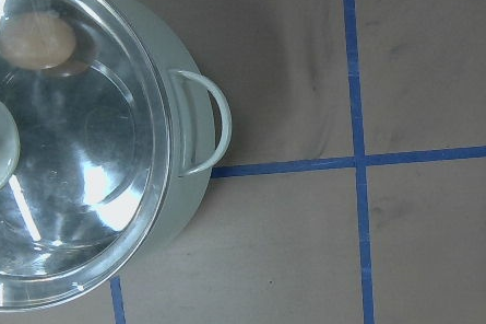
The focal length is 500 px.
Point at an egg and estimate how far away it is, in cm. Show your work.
Location: (35, 41)
Endpoints: (36, 12), (36, 69)
Apparent span = 69 - 12 = 57 px
Real span ≈ 4.3 cm
Distance from the camera = focal length * real span / apparent span = 500 * 4.3 / 57 = 37.7 cm
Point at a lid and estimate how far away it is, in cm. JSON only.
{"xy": [67, 131], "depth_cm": 42.3}
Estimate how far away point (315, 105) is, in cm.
45.6
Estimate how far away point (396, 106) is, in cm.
45.4
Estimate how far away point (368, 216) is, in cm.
47.1
